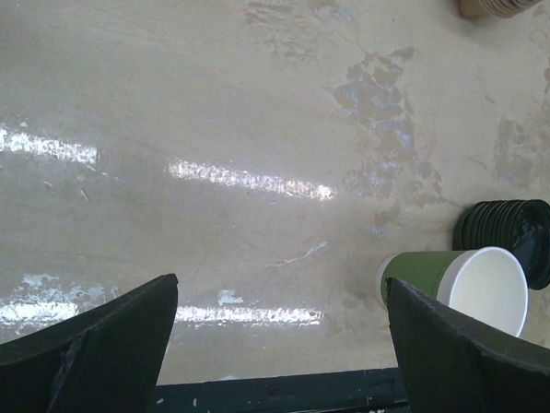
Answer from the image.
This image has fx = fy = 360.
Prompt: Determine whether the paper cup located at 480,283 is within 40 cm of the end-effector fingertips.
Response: Yes

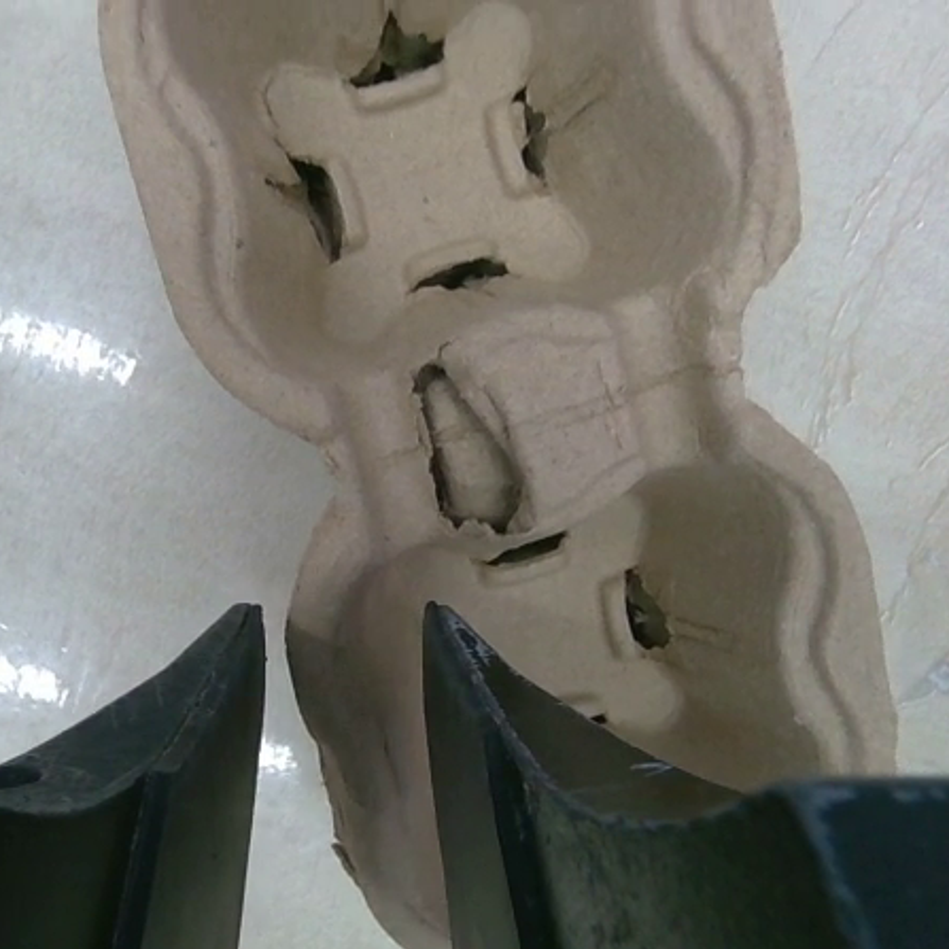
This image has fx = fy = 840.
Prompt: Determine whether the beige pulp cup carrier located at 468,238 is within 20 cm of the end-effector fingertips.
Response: Yes

